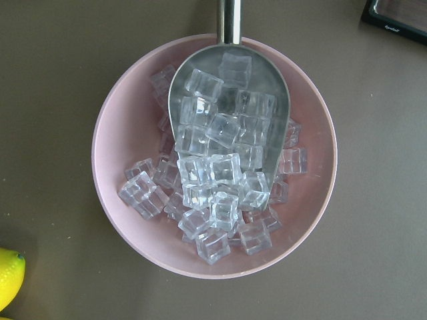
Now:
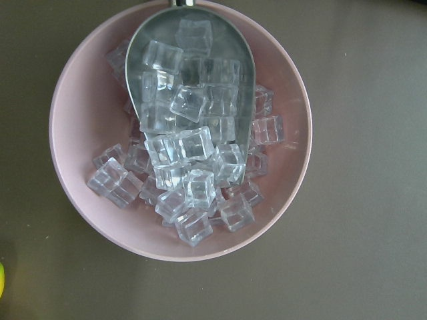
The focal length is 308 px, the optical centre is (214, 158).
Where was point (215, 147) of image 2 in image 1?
[243, 173]
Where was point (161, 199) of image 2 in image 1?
[185, 215]
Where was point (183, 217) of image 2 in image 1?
[203, 235]
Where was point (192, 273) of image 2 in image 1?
[202, 288]
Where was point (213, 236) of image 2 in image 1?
[230, 256]
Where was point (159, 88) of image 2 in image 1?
[196, 112]
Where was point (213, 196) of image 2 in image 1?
[236, 219]
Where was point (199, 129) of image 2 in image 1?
[231, 156]
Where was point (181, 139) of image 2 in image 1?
[212, 163]
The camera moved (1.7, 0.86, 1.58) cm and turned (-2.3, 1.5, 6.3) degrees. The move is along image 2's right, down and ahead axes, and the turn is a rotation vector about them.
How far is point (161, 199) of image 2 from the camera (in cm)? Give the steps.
Match in image 1: (185, 215)
Lens distortion: small
Corrected for the turn = (185, 215) rotated by (2.3, -1.5, -6.3) degrees = (183, 206)
Disparity in x = 183 - 161 = 22 px
Pixels from centre = 183 - 214 = -31 px
Depth = (focal length * move right - pixels from centre * move ahead) / disparity = (308 * 1.7 - (-31) * 1.58) / 22 = (523.6 - (-48.98)) / 22 = 572.58 / 22 = 26.0 cm
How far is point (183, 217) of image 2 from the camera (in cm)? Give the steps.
Match in image 1: (203, 235)
Lens distortion: small
Corrected for the turn = (203, 235) rotated by (2.3, -1.5, -6.3) degrees = (203, 223)
Disparity in x = 203 - 183 = 20 px
Pixels from centre = 203 - 214 = -11 px
Depth = (focal length * move right - pixels from centre * move ahead) / disparity = (308 * 1.7 - (-11) * 1.58) / 20 = (523.6 - (-17.38)) / 20 = 540.98 / 20 = 27.0 cm
